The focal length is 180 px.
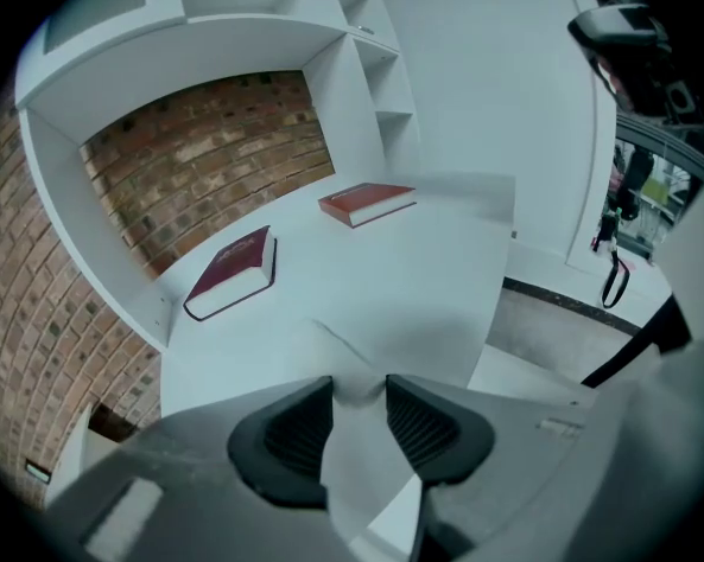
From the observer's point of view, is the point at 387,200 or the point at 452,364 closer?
the point at 452,364

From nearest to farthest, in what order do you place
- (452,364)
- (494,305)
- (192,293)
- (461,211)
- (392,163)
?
(452,364)
(494,305)
(192,293)
(461,211)
(392,163)

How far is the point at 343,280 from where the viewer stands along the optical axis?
229mm

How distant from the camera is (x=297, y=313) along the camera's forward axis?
0.205 meters

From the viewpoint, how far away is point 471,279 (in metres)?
0.172

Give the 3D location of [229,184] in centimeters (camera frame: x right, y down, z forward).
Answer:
(-37.3, -29.7, 44.5)

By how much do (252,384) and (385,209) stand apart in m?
0.366

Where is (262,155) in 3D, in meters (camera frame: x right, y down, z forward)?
(-0.293, -0.415, 0.484)

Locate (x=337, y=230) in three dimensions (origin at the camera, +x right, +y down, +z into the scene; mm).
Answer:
(-29, -105, 361)

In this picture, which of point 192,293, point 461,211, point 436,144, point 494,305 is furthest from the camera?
point 436,144

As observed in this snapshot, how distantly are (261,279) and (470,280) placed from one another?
10.69 inches

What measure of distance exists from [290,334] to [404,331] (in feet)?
0.387

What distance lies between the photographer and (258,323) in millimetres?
210

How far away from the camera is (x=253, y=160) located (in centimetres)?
46.9

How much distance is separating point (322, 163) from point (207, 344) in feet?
2.394

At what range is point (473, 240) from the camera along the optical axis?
0.221m

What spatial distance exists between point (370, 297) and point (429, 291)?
62mm

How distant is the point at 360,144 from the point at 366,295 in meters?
0.530

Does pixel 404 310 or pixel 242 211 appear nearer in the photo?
pixel 404 310

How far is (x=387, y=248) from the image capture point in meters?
0.261

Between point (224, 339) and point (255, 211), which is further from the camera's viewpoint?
point (255, 211)

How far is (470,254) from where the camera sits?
0.659ft

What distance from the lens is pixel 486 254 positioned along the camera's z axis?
0.629 ft
